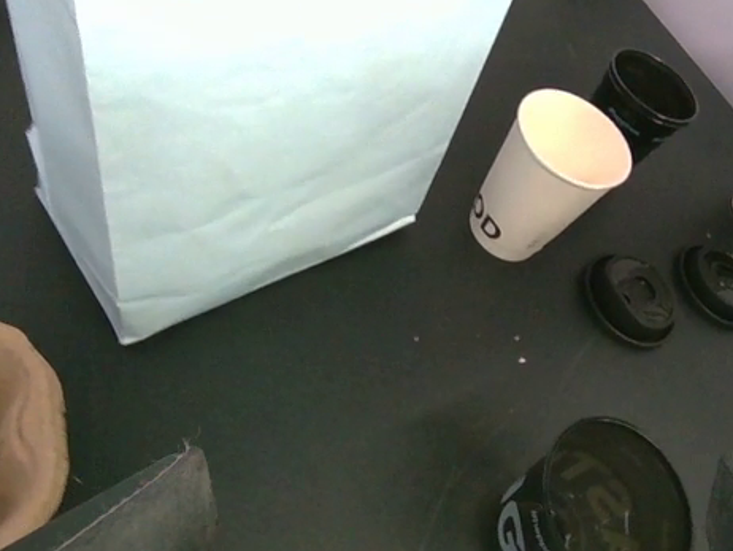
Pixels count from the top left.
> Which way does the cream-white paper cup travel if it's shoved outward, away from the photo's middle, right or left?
Right
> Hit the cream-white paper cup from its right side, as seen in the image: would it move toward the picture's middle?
Yes
